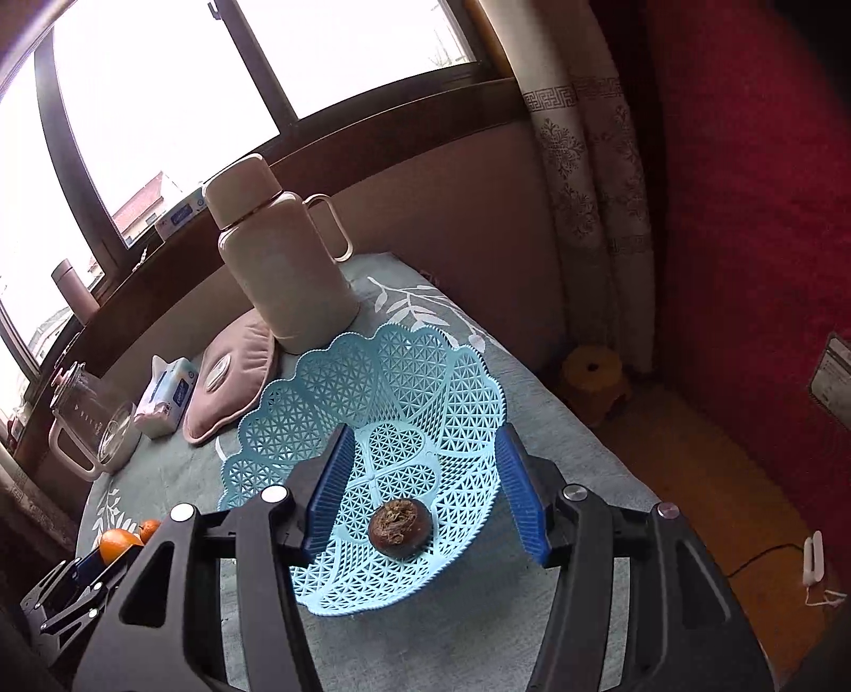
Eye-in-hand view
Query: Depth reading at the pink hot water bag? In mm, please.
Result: 343 mm.
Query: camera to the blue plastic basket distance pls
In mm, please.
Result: 246 mm.
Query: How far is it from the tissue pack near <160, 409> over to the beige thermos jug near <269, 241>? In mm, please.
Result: 307 mm.
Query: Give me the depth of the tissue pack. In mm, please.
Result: 365 mm.
